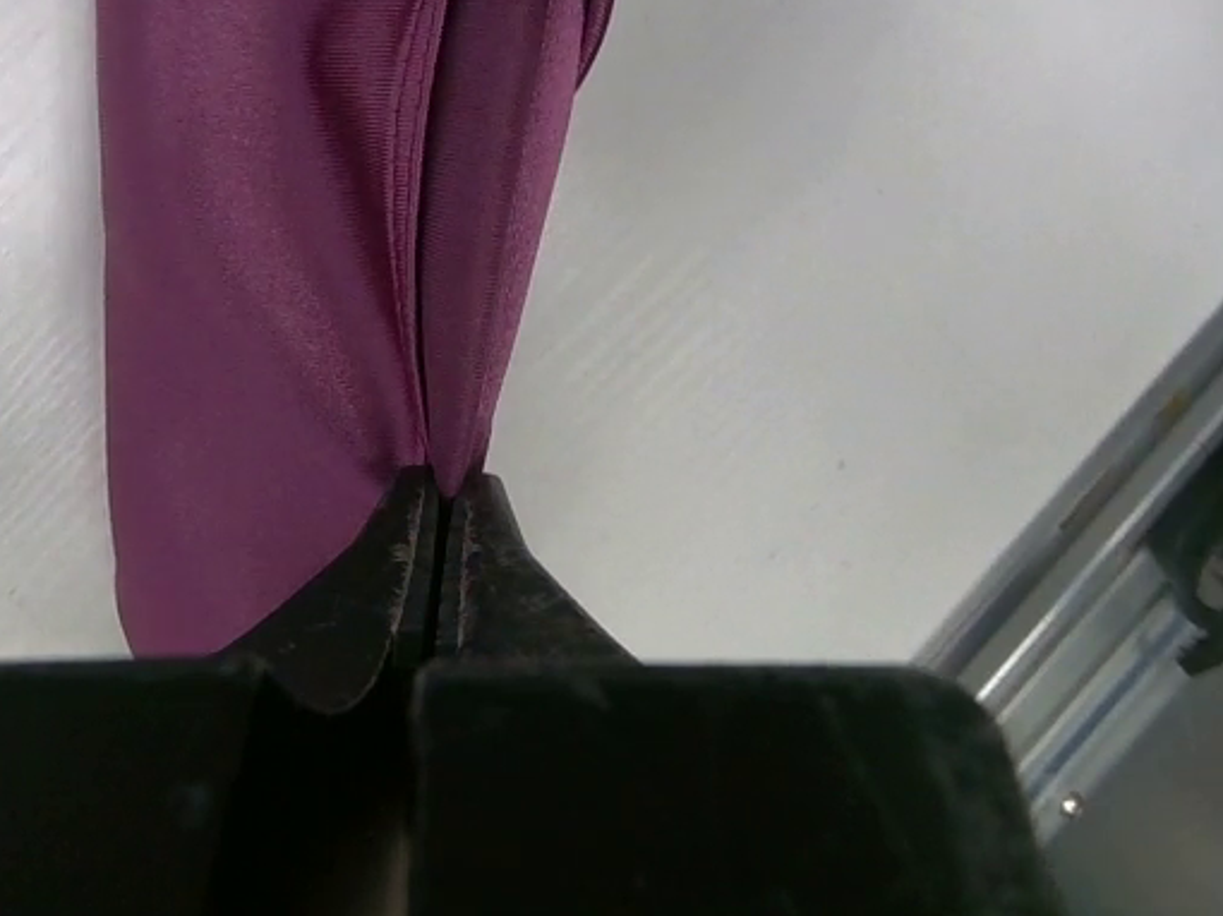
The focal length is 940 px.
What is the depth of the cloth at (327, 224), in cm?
16.2
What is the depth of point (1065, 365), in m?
0.277
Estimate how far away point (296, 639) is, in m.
0.081
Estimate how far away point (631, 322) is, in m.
0.214
